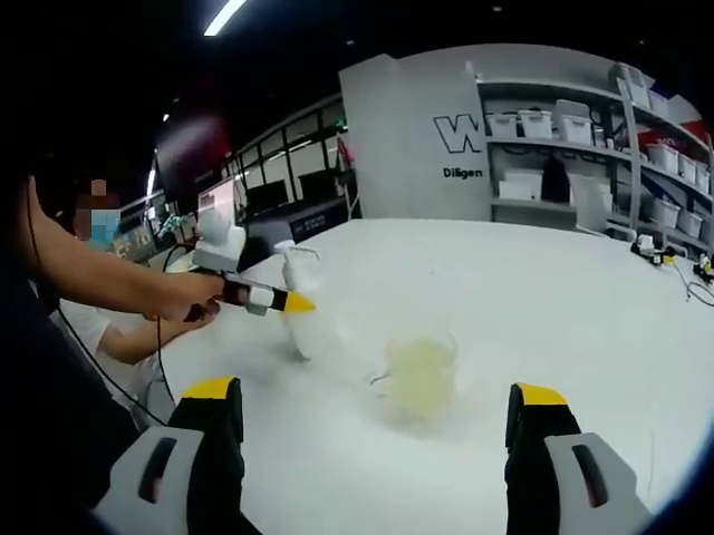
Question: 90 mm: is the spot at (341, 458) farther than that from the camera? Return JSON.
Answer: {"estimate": true}

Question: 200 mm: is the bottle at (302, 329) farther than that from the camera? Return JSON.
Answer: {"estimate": true}

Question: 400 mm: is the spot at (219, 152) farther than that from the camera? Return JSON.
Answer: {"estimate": true}

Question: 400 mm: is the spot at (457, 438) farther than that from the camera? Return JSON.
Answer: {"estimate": false}

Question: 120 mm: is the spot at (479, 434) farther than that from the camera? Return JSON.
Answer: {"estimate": true}

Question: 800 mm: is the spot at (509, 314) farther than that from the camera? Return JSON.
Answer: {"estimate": false}

